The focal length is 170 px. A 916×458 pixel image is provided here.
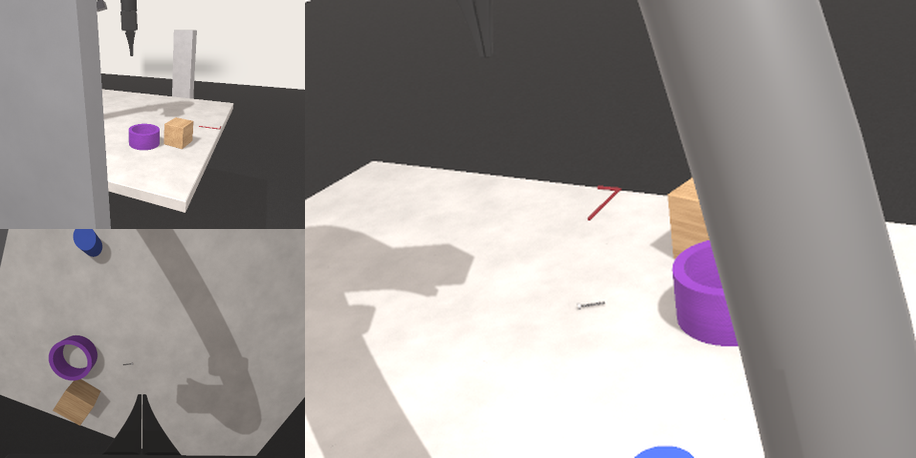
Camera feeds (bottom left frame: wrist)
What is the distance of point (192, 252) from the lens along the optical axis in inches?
14.27

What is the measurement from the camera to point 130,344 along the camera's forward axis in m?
0.41

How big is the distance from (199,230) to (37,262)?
349 millimetres

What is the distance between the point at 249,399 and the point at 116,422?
0.37 meters

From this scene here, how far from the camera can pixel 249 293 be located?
391 millimetres

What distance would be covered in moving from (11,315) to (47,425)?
3.998 feet

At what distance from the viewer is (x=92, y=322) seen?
1.270 feet

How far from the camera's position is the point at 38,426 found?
124.3 cm

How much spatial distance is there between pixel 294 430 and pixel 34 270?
6.151 ft

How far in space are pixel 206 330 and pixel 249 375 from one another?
6.74 inches

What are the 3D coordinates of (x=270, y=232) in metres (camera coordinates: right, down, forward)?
(0.242, -0.226, 0.362)

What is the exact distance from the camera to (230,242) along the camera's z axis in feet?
1.19

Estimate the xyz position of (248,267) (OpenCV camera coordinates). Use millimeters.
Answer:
(204, -164, 376)

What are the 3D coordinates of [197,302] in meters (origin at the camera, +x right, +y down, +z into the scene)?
(0.101, -0.094, 0.389)

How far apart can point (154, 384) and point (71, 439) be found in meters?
1.25

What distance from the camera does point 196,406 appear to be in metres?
0.46

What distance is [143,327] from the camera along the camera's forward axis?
398 millimetres

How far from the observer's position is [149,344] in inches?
16.12
